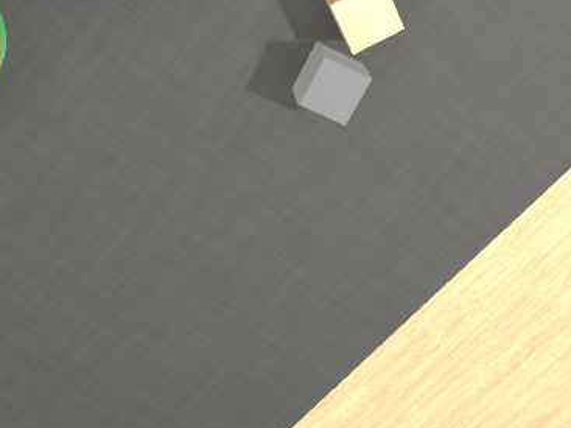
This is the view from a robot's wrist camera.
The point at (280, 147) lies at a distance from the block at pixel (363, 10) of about 3 inches.
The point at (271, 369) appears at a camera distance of 18 inches.
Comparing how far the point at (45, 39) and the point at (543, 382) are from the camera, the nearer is the point at (45, 39).
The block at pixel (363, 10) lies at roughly 13 inches from the camera.
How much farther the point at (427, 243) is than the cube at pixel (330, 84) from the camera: 3 inches.
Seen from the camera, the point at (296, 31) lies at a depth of 14 inches.
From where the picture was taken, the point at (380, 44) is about 15 inches away.
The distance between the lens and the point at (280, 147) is 15 inches.
